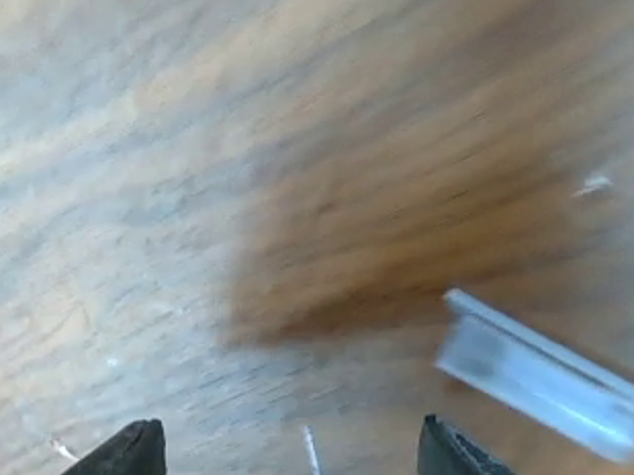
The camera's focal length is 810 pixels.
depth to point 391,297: 15.7 cm.
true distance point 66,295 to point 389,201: 7.2 cm.
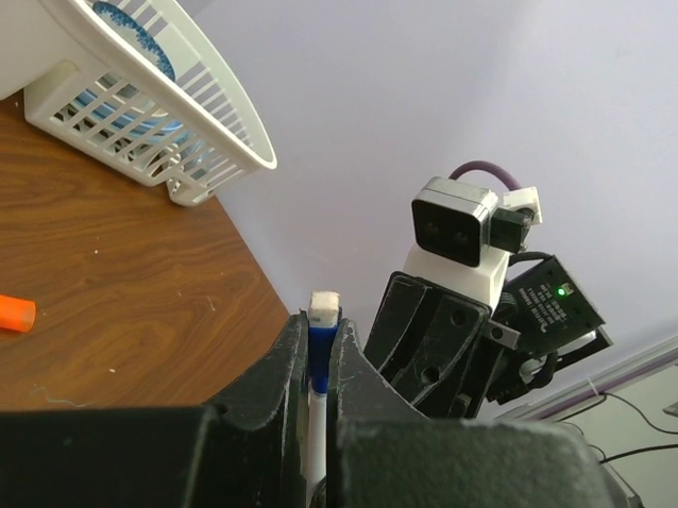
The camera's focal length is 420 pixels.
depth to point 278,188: 85.6 cm.
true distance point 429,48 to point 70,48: 58.6 cm.
